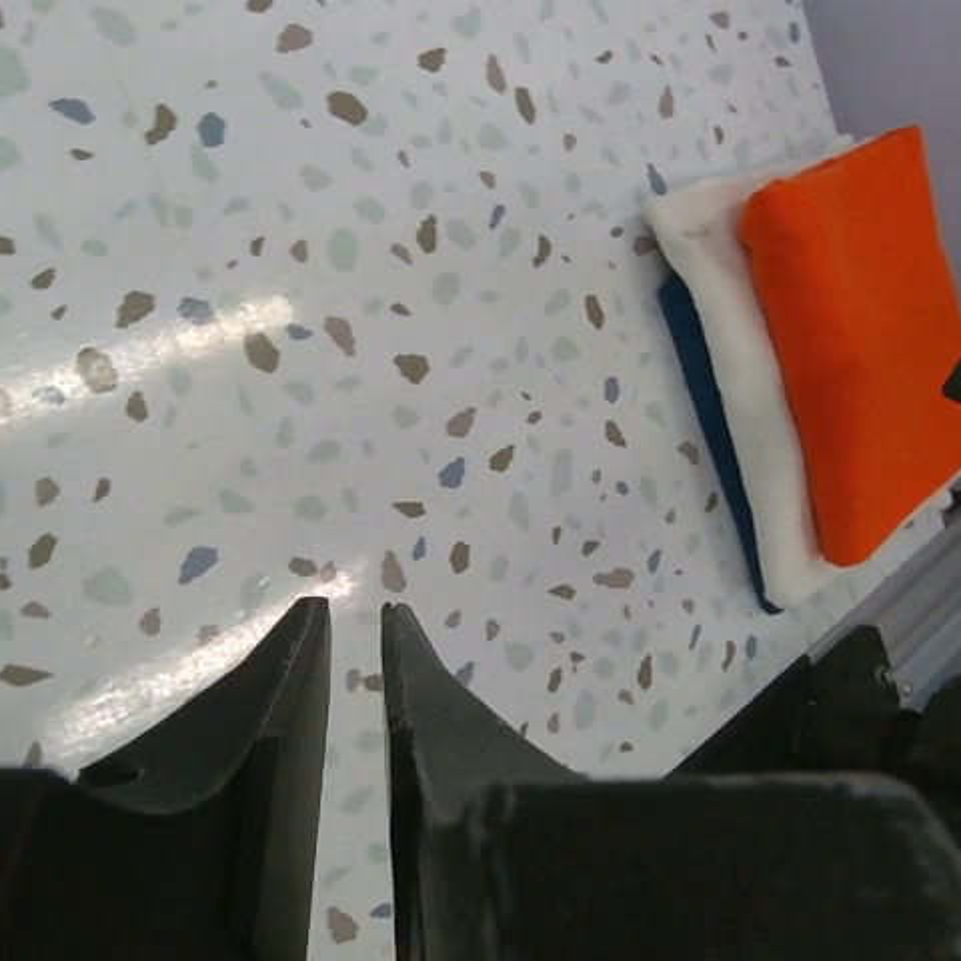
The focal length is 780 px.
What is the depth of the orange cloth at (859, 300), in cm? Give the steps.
True size ≈ 21.4 cm
Edges: (824, 162), (914, 509)
Apparent size = √((914 - 824)² + (509 - 162)²) = 358 px
Distance from the camera = focal length × true size / apparent size = 780 × 21.4 / 358 = 46.6 cm
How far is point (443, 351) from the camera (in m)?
0.394
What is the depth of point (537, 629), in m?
0.416
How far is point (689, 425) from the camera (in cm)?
48.1
